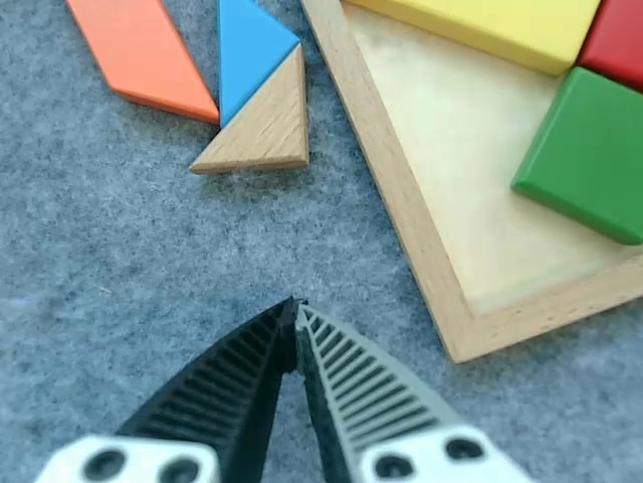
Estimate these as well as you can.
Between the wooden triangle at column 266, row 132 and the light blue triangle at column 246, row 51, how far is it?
1.0 inches
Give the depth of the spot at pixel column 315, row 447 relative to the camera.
5.1 inches
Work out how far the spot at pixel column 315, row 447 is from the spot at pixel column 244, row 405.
2.0 inches
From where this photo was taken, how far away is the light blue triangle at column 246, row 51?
5.1 inches
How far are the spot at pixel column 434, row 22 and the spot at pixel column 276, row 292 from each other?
3.5 inches
